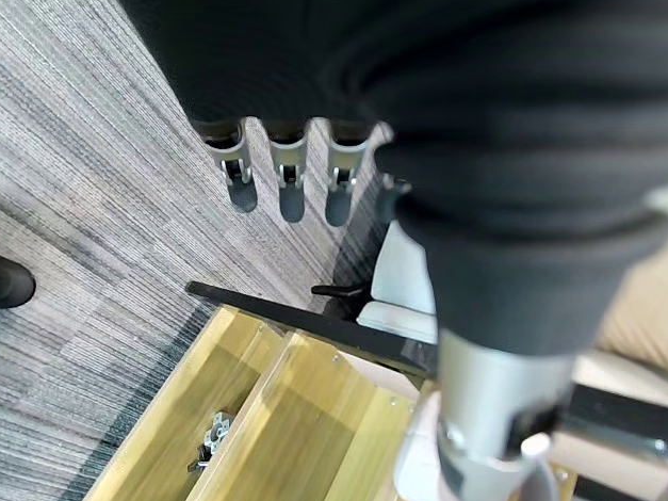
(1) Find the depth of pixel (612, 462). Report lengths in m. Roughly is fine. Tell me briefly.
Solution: The z-distance from the camera to pixel (612, 462) is 0.25 meters.
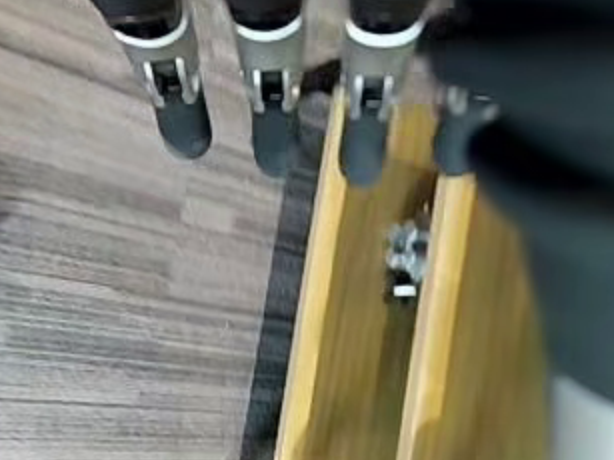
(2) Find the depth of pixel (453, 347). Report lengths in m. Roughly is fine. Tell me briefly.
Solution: The z-distance from the camera to pixel (453, 347) is 0.54 meters.
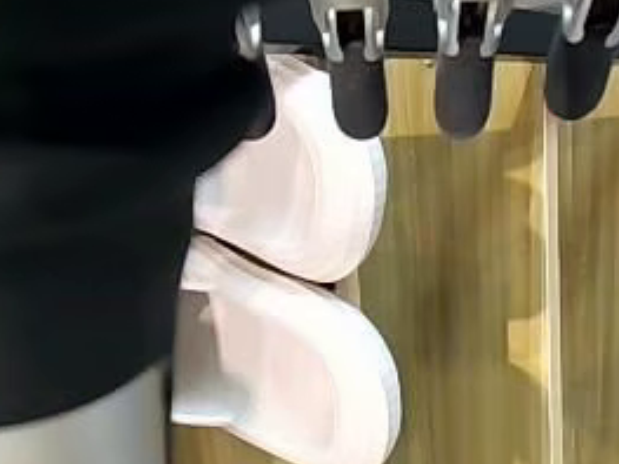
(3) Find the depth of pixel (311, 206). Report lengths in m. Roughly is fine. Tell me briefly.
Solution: The z-distance from the camera to pixel (311, 206) is 0.31 meters.
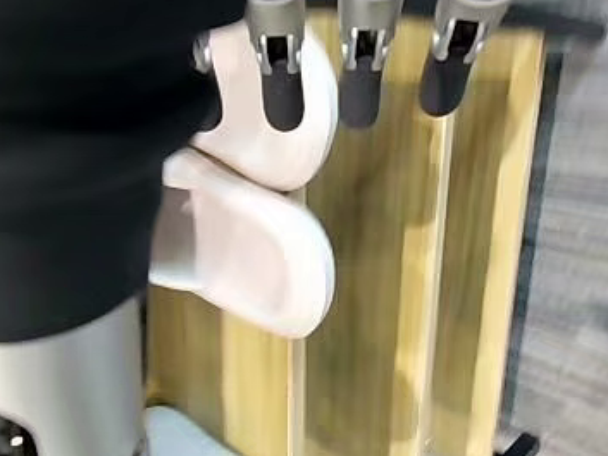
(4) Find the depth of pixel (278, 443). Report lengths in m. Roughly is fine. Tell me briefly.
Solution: The z-distance from the camera to pixel (278, 443) is 0.39 meters.
